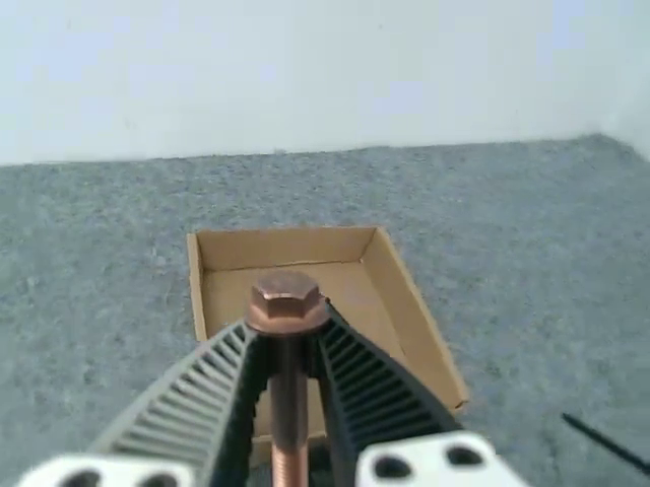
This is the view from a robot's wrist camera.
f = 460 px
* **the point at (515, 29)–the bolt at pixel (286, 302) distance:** 51.6 centimetres
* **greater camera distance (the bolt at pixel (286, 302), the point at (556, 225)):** the point at (556, 225)
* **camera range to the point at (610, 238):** 48.7 centimetres
